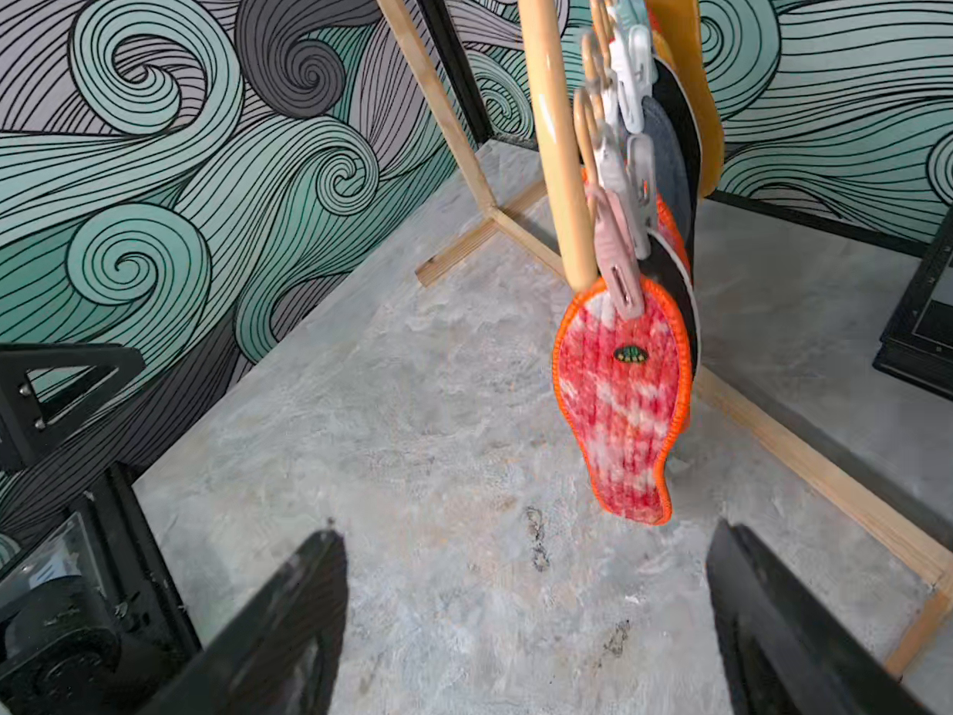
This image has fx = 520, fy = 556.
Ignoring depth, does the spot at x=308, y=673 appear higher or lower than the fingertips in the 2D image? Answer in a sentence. In the 2D image, the spot at x=308, y=673 appears lower than the fingertips.
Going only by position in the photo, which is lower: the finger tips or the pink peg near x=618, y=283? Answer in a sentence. The finger tips are lower in the photo.
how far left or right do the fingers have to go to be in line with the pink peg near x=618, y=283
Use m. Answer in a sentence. Laterally, the pink peg near x=618, y=283 lies away from the gripper tips by 0.045 m right.
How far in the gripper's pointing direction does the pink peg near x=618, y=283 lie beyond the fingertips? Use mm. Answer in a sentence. Along the gripper's pointing direction, the pink peg near x=618, y=283 lies ahead of the fingertips by 155 mm.
